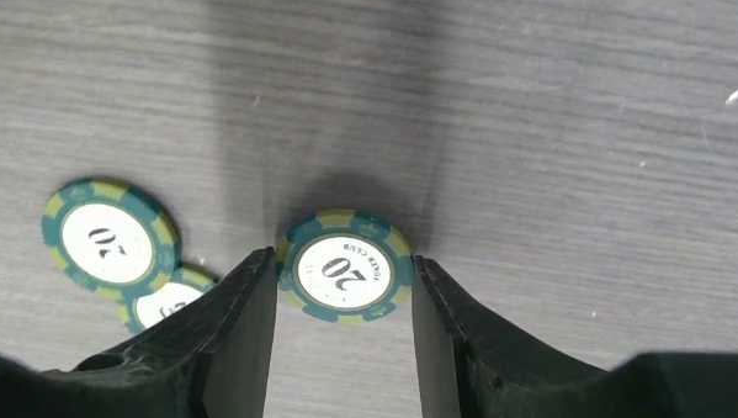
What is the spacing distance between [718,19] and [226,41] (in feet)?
0.360

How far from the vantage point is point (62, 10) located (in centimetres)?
11.9

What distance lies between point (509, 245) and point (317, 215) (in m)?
0.056

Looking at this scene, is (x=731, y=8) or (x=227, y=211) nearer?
(x=731, y=8)

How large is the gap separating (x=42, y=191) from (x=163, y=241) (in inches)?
1.43

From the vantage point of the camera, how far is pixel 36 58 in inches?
4.95

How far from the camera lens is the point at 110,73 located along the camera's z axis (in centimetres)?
12.7

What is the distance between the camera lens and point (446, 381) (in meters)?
0.086

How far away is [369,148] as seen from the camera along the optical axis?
137 mm

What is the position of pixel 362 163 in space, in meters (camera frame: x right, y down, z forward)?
(-0.002, -0.012, 0.140)

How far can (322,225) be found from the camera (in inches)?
5.61

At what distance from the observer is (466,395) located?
0.231 ft

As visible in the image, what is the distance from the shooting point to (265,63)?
12.5 cm

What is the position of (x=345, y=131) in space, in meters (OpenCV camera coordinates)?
(-0.006, -0.020, 0.135)

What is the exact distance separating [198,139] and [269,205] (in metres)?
0.026

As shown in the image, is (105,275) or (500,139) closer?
(500,139)

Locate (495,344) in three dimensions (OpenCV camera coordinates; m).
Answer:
(0.020, 0.021, 0.084)

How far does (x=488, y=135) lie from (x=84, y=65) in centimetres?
10.1

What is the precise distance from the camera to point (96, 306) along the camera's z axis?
17.3cm

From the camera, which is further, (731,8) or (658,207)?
(658,207)

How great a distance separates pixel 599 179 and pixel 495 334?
70 mm
